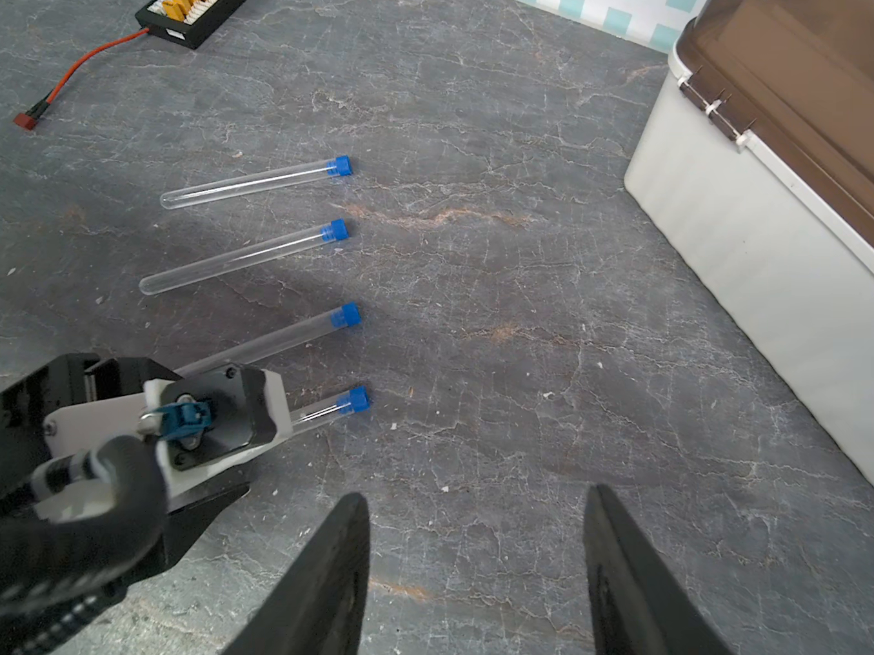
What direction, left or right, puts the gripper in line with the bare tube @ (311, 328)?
left

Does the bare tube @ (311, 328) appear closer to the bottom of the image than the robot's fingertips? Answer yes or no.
no

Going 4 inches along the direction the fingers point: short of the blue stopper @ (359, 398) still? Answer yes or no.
yes

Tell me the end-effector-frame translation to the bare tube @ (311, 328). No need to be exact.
left: 5 inches; down: 4 inches; forward: 9 inches

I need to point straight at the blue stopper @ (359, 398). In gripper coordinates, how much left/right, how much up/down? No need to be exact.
left: 3 inches; down: 5 inches

